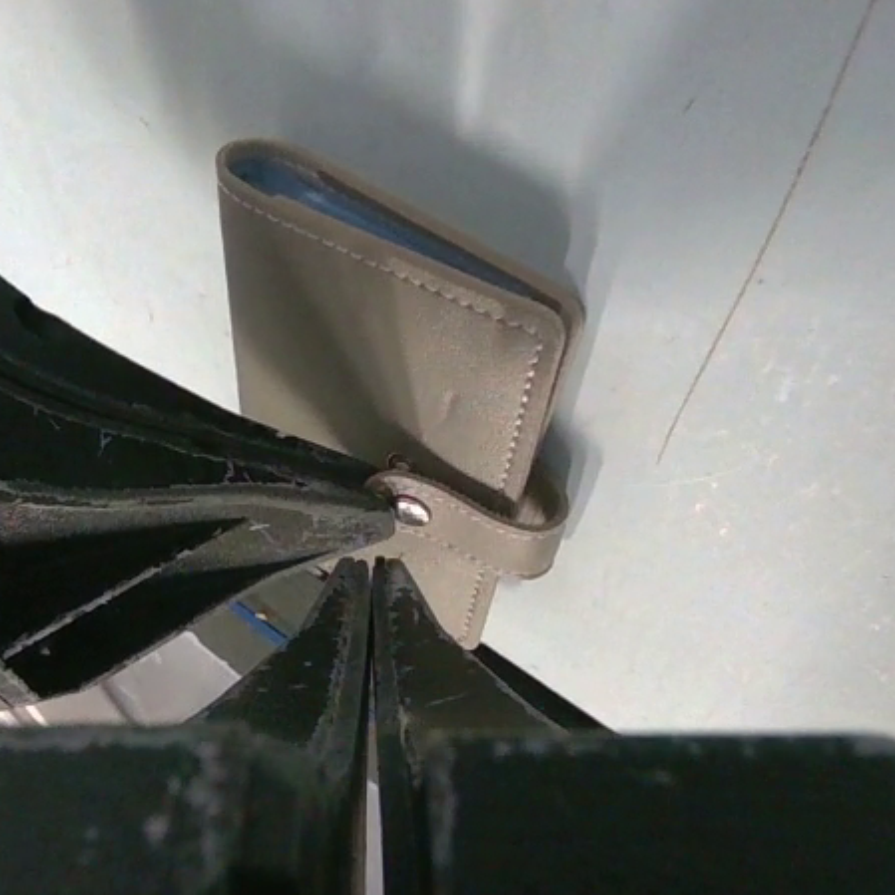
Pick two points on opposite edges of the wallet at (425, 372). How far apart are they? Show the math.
Actual size ≈ 9.6 cm
Edge pixels: (218, 159), (565, 517)
Apparent size = sqrt((565 - 218)^2 + (517 - 159)^2) = 499 px
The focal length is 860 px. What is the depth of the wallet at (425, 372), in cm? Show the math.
Distance from the camera = focal length * actual size / apparent size = 860 * 9.6 / 499 = 16.5 cm
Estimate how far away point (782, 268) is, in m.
0.12
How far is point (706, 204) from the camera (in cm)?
12.0
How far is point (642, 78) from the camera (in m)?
0.12
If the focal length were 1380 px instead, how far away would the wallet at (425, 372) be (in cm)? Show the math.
Distance from the camera = focal length * actual size / apparent size = 1380 * 9.6 / 499 = 26.5 cm
